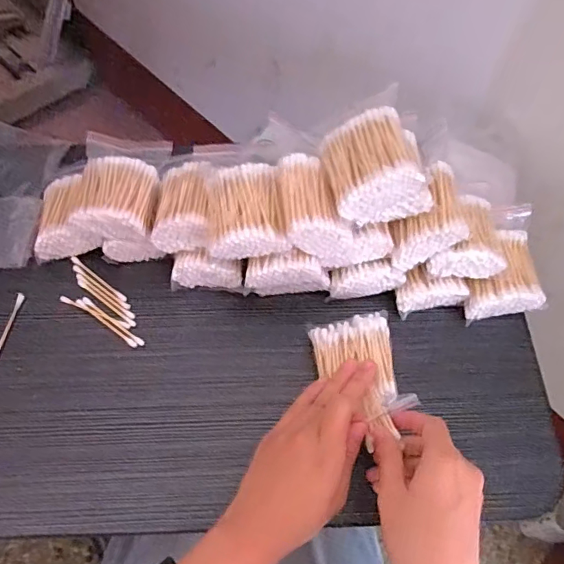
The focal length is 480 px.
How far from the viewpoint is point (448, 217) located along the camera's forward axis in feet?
1.290

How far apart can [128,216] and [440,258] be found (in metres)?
0.259

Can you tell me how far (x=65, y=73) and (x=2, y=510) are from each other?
1.242 metres

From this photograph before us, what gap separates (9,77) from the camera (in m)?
1.330

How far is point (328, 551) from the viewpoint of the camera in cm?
44.6

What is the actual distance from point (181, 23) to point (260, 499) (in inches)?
36.23

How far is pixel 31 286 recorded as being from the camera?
43.3 cm

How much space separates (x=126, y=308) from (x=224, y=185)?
0.138 metres

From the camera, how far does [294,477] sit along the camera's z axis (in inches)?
12.10

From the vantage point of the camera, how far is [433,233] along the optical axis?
15.51 inches

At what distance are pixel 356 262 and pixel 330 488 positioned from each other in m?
0.198

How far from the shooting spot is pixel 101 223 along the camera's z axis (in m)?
0.407

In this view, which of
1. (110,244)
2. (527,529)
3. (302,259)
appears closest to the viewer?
(302,259)

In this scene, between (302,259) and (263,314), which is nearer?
(302,259)

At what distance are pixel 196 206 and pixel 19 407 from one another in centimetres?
22.2

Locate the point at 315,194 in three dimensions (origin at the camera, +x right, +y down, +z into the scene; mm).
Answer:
(24, -60, 386)

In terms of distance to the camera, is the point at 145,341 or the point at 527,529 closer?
the point at 145,341

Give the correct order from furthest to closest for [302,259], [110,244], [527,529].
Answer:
1. [527,529]
2. [110,244]
3. [302,259]

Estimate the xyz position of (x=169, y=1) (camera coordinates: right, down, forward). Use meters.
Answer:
(-0.208, -0.486, 0.978)

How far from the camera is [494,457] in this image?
377 mm

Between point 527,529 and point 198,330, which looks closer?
point 198,330

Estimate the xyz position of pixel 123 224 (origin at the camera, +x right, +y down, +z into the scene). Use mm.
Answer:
(-131, -41, 406)

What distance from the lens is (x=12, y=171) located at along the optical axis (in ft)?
1.741
